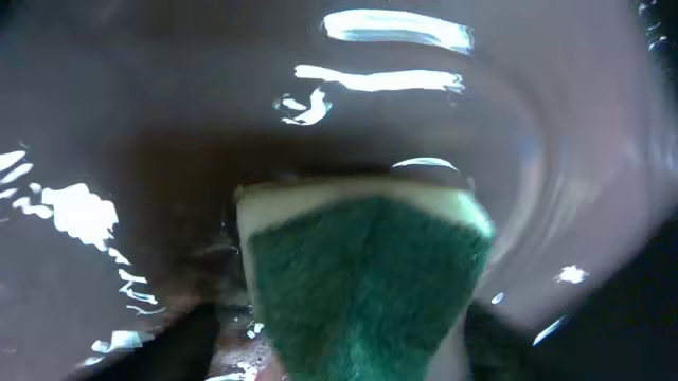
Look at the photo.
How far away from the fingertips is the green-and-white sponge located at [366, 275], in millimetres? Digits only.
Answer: 18
